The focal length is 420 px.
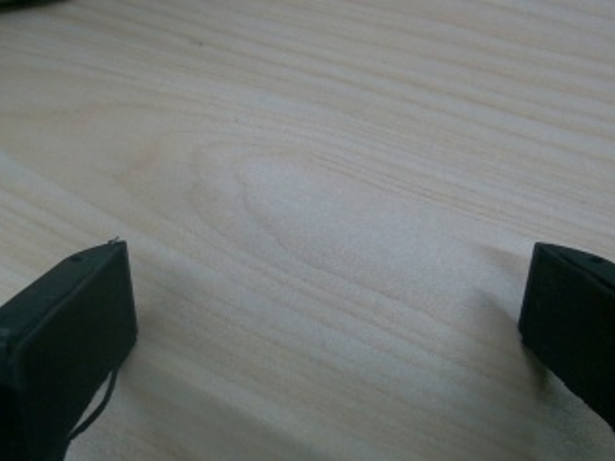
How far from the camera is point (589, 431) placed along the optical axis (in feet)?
0.30

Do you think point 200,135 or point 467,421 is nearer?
point 467,421

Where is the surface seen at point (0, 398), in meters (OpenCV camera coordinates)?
(-0.038, 0.021, 0.050)

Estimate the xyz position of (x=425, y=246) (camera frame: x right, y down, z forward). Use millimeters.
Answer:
(31, 4, 110)

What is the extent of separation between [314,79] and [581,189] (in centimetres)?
8.5

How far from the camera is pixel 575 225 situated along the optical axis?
0.376 feet

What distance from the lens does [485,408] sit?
0.302 feet

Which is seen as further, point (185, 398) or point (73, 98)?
point (73, 98)

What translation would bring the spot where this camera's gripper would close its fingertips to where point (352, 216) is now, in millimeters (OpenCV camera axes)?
(8, -10, 1)

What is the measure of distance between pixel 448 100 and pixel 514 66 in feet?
0.10

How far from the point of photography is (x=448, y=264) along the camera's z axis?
0.354 ft

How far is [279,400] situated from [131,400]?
3.2cm

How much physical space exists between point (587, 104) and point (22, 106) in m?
0.18

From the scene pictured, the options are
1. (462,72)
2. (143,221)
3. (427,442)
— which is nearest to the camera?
(427,442)

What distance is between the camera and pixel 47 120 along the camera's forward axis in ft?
0.41

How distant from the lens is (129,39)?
143 mm

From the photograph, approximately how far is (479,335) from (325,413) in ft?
0.13

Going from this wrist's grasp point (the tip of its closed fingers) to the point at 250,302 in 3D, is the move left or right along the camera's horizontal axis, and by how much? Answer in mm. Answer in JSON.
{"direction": "left", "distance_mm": 18}

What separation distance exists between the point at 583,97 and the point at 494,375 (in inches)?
3.84

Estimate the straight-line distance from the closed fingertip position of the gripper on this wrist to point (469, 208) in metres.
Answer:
0.04

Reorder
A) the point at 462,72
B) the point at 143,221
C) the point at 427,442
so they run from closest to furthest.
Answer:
the point at 427,442
the point at 143,221
the point at 462,72

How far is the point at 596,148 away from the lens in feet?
0.42

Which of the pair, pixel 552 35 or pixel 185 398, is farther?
pixel 552 35

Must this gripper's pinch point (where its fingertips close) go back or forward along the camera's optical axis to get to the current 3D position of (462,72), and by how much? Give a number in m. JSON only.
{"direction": "forward", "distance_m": 0.028}

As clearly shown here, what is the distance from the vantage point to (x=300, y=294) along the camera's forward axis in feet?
0.34

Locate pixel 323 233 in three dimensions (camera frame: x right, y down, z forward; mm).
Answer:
(4, 1, 110)

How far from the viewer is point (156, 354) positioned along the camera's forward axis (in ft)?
0.31
